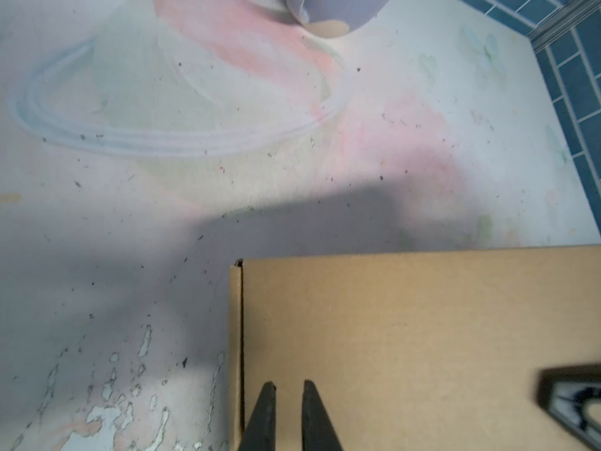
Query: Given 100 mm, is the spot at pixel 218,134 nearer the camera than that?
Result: No
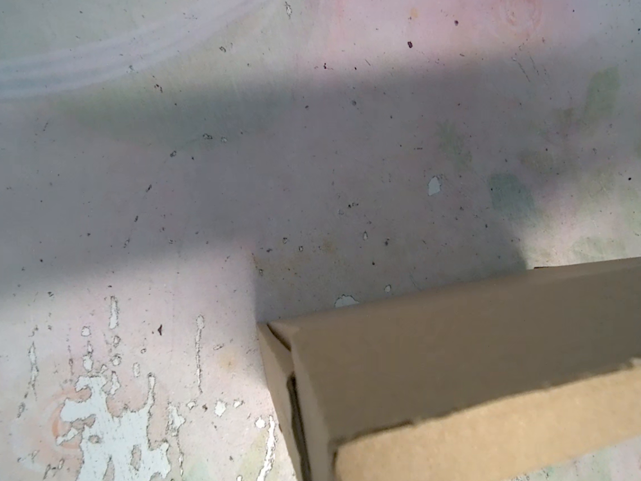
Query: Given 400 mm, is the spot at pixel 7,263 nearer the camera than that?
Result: Yes
